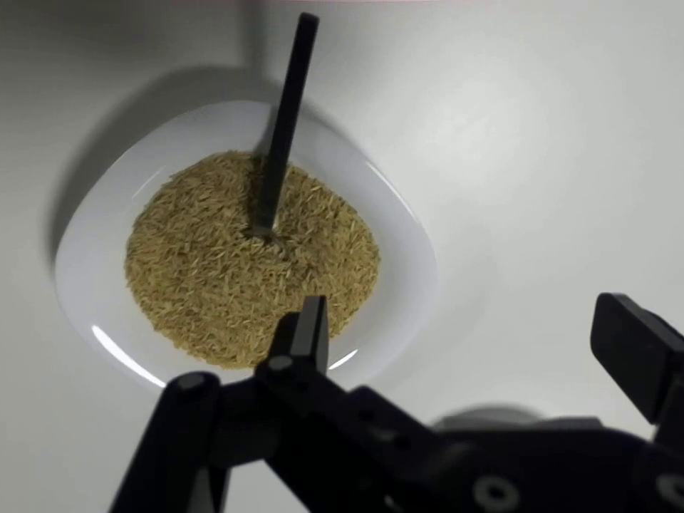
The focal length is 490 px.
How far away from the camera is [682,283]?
0.385m

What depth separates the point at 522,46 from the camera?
0.287m

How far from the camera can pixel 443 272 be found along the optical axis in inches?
13.98

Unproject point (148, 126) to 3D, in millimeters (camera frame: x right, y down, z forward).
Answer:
(-111, -75, 288)

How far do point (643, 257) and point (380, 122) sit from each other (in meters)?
0.236

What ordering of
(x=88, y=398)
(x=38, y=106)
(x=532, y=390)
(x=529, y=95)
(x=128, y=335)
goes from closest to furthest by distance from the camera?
(x=38, y=106) < (x=529, y=95) < (x=128, y=335) < (x=88, y=398) < (x=532, y=390)

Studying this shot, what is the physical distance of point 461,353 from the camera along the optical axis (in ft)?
1.291

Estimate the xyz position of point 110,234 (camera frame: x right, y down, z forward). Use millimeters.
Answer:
(-135, -13, 293)

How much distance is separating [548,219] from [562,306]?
0.270 ft

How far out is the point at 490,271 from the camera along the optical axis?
1.177 feet

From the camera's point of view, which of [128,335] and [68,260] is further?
[128,335]

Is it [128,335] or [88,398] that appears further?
[88,398]

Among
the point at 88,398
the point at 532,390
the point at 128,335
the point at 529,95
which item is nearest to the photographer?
the point at 529,95

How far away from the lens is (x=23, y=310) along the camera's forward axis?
33.3 centimetres

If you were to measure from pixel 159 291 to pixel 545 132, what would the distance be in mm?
271

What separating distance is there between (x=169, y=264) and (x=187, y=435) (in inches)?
9.36

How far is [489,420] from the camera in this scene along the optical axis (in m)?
0.428

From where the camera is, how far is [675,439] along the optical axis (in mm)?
82

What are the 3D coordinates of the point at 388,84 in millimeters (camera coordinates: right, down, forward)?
(28, -103, 290)

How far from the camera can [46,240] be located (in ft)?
1.025

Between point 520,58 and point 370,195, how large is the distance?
0.403ft

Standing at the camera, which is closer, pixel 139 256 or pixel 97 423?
pixel 139 256

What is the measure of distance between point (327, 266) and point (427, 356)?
0.131m
